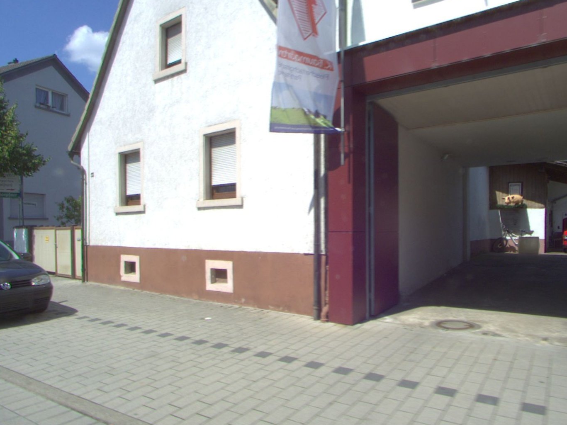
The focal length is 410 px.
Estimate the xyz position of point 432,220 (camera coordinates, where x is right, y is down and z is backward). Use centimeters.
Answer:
(383, 20, -1019)

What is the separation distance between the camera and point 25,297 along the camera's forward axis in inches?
270

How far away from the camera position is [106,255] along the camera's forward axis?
10732 millimetres

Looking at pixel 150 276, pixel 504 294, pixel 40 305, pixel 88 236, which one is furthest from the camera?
pixel 88 236

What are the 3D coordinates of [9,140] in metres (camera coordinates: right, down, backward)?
(-9.04, -2.27, -14.25)

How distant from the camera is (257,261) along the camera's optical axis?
7.41 meters

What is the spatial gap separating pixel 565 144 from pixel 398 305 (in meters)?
6.27

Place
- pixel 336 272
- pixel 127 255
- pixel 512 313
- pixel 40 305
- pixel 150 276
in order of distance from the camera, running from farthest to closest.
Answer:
pixel 127 255
pixel 150 276
pixel 40 305
pixel 512 313
pixel 336 272

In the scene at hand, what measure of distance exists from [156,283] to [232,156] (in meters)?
3.43

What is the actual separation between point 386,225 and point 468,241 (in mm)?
8076

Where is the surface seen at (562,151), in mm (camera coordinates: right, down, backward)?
(7632, -1595, -10761)

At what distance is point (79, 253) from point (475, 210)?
44.3ft

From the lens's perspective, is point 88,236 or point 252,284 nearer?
point 252,284

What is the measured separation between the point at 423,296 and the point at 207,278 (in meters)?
4.51

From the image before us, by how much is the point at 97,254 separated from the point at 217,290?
4.69m

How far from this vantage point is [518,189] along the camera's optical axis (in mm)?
17658

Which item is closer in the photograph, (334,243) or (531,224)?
(334,243)

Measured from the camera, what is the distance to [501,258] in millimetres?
14419

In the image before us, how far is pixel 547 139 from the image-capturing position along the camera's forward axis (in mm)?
9206

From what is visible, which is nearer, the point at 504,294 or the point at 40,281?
the point at 40,281

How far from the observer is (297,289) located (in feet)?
22.3

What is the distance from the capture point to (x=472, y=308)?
705 cm

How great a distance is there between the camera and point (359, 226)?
6217 mm
